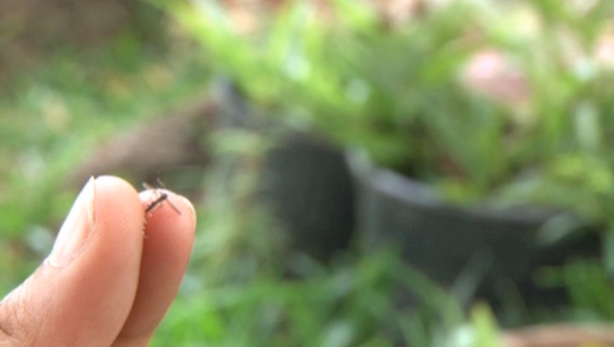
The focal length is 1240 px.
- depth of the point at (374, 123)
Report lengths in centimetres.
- about 148 centimetres
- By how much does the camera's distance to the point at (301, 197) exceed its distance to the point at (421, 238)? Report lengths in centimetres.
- about 38 centimetres
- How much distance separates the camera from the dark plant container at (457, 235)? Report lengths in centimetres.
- about 135 centimetres
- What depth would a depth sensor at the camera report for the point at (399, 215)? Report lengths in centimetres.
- about 142 centimetres
